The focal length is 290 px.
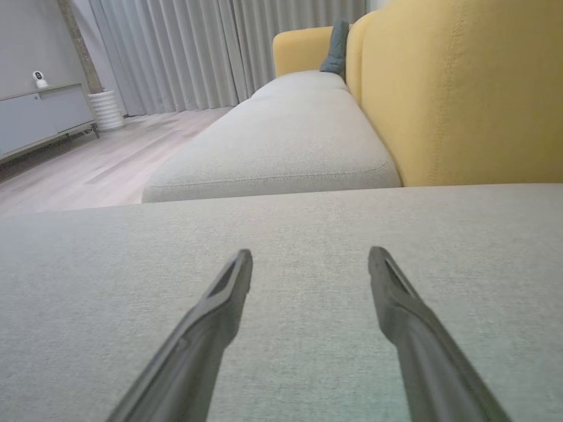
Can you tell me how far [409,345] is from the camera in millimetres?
70

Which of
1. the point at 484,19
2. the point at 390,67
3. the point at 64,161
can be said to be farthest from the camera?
the point at 64,161

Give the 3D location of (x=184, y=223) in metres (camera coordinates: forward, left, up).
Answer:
(0.355, 0.115, -0.015)

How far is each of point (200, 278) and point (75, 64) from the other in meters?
3.879

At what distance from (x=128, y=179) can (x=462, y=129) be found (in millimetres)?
1748

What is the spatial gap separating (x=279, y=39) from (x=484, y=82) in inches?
95.95

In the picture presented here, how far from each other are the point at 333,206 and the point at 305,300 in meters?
0.159

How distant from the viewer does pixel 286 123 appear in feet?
2.622

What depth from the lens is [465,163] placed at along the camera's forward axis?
0.457 metres

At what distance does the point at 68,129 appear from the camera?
2.654m

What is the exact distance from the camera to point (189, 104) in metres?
3.789

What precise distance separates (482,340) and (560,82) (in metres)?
0.430

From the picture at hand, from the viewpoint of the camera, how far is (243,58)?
3449 mm

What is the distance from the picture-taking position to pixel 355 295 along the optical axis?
207 mm

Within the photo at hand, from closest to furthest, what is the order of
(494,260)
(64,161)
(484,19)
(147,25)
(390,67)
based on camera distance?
(494,260)
(484,19)
(390,67)
(64,161)
(147,25)

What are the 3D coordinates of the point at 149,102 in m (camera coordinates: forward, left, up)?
(3.858, 1.645, 1.353)

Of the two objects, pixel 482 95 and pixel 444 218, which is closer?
pixel 444 218

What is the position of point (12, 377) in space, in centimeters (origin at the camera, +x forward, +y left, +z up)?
(19.2, 18.2, -11.2)

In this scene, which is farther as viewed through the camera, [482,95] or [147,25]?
[147,25]

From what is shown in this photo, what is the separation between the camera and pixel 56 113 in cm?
254.6

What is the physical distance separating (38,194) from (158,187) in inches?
61.61

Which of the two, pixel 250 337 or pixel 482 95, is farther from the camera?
pixel 482 95

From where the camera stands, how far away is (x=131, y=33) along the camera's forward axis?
11.528 ft
